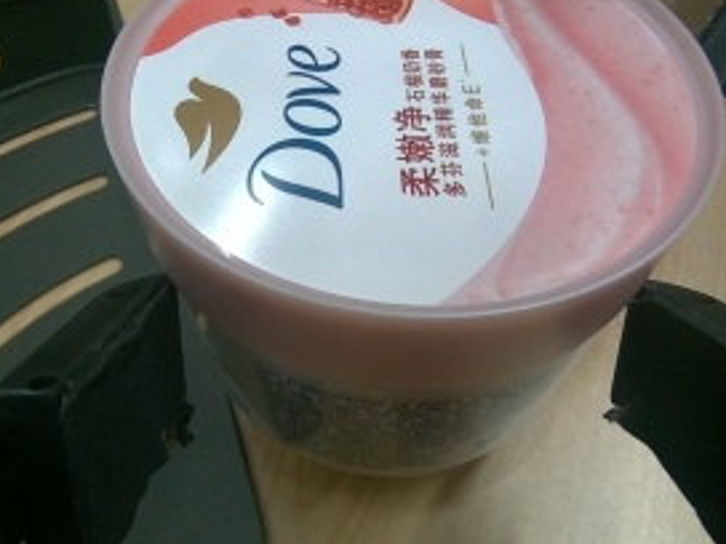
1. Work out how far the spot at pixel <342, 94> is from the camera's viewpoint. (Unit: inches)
3.2
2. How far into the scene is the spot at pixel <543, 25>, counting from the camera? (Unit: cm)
9.1
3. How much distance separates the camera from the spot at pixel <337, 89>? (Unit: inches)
3.2
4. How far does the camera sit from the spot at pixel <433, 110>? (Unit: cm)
8.1
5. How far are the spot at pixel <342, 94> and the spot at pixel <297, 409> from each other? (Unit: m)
0.047
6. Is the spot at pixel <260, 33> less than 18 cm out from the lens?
yes
